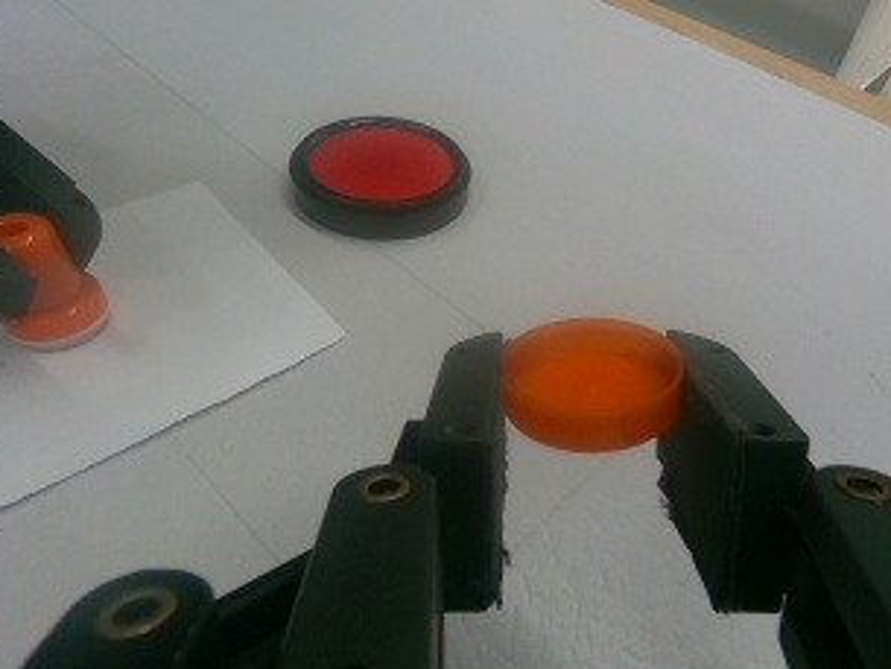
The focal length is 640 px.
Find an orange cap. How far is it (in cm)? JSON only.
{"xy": [62, 319], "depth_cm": 17.5}
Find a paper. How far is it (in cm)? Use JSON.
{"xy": [24, 416], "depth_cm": 16.4}
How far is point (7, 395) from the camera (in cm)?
16.7
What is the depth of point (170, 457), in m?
0.16
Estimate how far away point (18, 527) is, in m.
0.14
